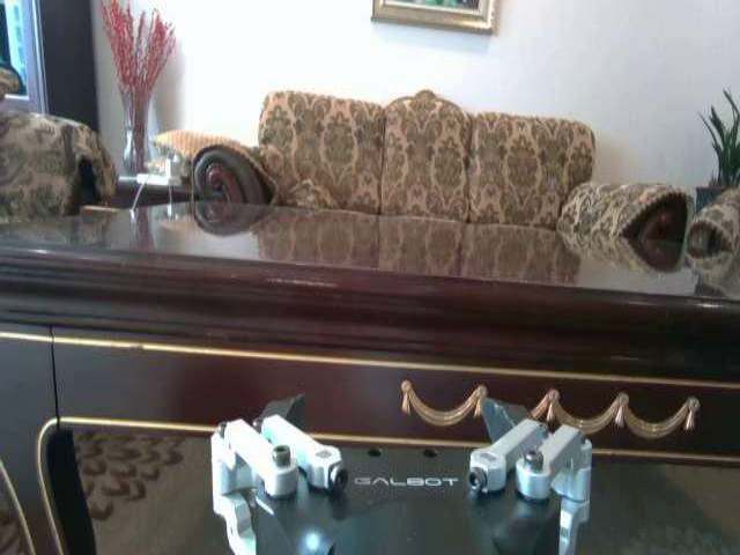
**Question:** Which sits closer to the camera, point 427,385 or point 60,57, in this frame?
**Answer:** point 427,385

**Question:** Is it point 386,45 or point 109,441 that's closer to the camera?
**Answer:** point 109,441

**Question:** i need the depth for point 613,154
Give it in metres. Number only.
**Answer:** 2.57

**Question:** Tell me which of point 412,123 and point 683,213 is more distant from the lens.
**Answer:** point 412,123

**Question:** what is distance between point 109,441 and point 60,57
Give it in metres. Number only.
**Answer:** 2.06

